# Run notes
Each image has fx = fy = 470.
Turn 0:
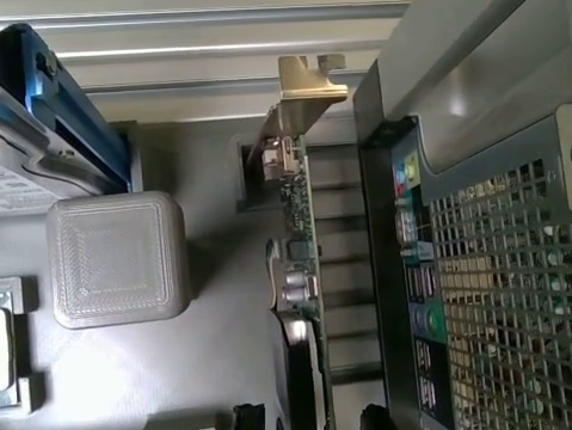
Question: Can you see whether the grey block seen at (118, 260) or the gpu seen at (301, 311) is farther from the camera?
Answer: The gpu.

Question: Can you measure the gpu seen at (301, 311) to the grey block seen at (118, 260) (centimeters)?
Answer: 8.9 cm.

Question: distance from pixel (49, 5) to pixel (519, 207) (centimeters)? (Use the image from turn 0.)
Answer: 25.5 cm.

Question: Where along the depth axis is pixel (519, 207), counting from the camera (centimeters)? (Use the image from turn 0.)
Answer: 13.9 cm.

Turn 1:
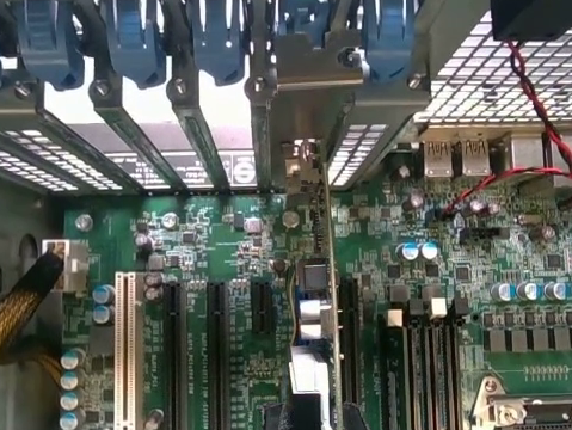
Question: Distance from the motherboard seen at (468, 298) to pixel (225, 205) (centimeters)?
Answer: 12.7 cm.

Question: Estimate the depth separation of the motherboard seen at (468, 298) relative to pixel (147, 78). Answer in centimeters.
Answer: 11.1 cm.

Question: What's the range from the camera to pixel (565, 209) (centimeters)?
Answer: 23.4 cm.

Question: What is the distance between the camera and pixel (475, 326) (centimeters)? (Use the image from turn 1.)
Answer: 22.6 cm.

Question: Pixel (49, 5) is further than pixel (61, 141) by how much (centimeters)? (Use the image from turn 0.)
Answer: 11.6 cm.

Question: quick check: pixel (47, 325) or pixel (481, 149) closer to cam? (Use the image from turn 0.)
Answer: Pixel (481, 149).

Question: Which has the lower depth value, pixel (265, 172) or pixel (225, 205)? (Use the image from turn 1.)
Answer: Pixel (265, 172).

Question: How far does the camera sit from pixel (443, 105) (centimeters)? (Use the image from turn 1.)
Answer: 18.4 cm.

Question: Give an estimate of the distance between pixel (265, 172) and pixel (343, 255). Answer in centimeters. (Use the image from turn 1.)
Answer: 6.2 cm.

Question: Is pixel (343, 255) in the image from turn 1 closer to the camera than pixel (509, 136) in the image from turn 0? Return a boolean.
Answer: False

